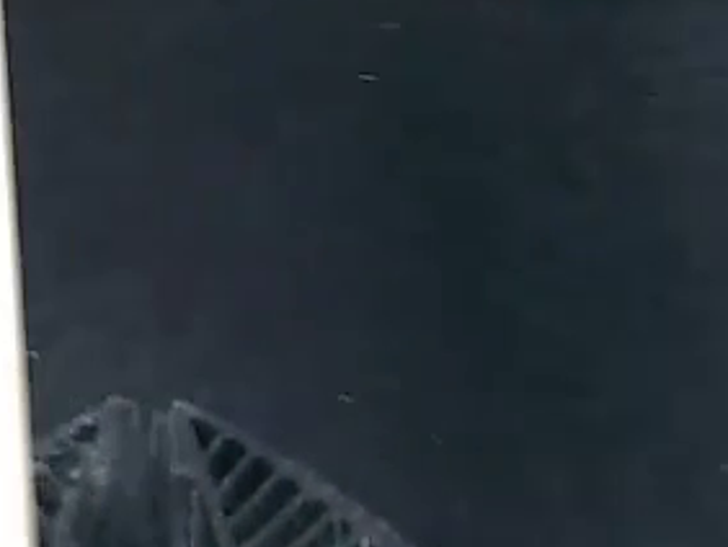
Question: Tell me how far into the scene the surface at x=383, y=68 sits, measured from the camera. Answer in centimetres. Format: JSON
Answer: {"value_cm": 21.5}

Question: Compute the depth of the surface at x=618, y=478 in camera coordinates. Answer in centimetres. Format: JSON
Answer: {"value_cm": 20.5}

Question: Work out how far the surface at x=305, y=215 is from the surface at x=618, y=478. Answer in centimetres. Format: JSON
Answer: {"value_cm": 6.9}

Question: Kindly provide the distance between the surface at x=383, y=68 and the surface at x=520, y=274. Answer in centimetres. Format: JSON
Answer: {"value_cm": 4.5}

Question: How much distance separates the camera from the surface at x=584, y=19? Answer in centimetres. Format: JSON
Answer: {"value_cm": 22.8}

Question: does the camera sit more than 50 centimetres from the surface at x=468, y=292
Format: JSON
Answer: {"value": false}

Question: Measure the surface at x=468, y=292 to the surface at x=651, y=9, straight line. Answer in centimetres. Format: JSON
Answer: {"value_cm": 7.0}

